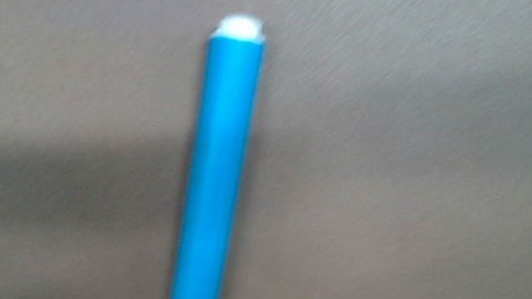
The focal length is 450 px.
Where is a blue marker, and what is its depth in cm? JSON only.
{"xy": [238, 41], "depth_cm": 12.3}
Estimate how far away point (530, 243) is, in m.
0.153
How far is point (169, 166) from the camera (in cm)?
14.9
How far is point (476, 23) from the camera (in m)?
0.136
